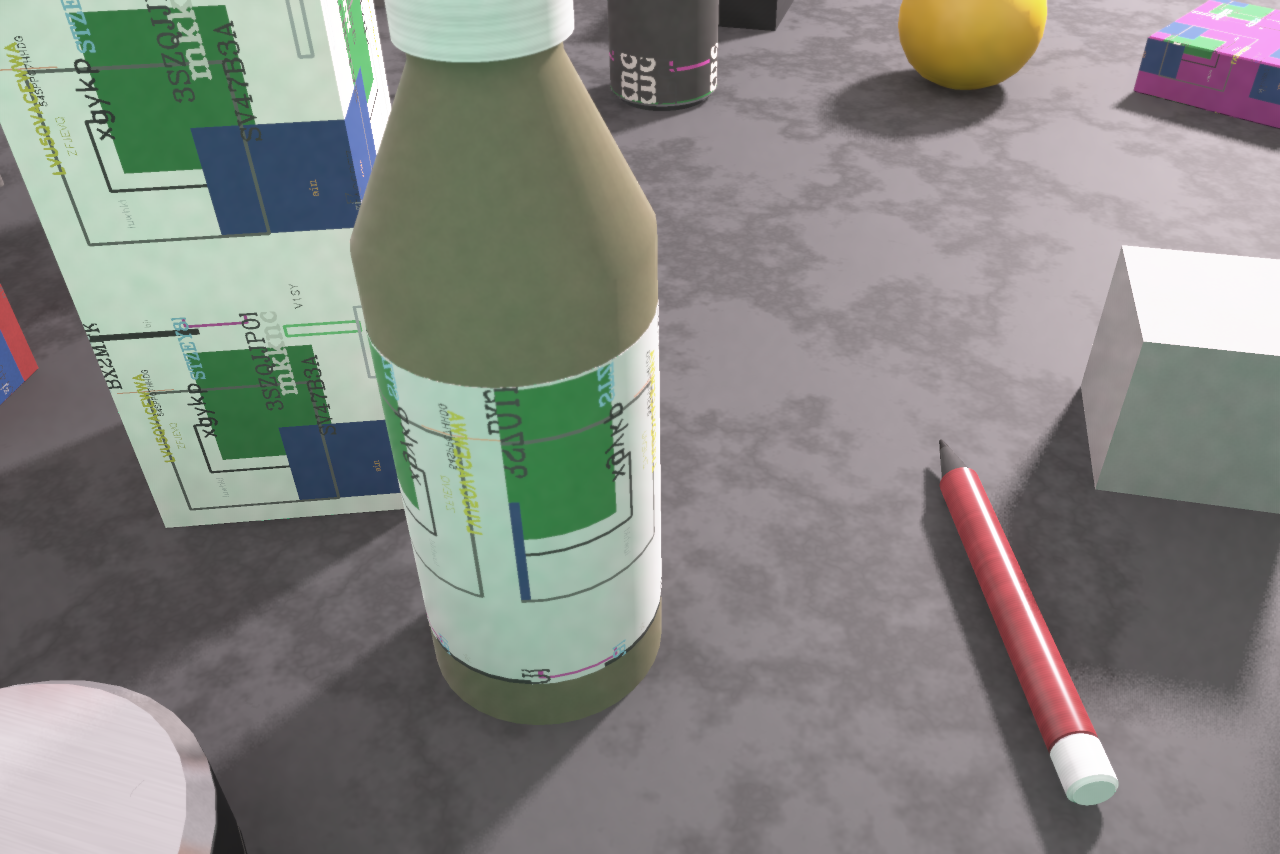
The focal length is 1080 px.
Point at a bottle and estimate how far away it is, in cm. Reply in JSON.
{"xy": [516, 360], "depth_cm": 18.4}
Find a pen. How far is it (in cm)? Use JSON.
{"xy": [1027, 638], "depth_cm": 25.1}
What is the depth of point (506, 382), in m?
0.186
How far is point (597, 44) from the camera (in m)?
0.599
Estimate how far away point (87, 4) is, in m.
0.214
